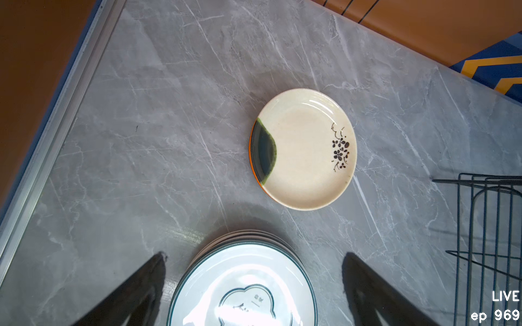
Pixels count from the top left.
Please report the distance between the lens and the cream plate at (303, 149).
266 mm
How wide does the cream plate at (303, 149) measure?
154 mm
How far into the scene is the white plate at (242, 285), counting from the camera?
232 mm
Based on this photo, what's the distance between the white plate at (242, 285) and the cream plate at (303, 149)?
188 mm
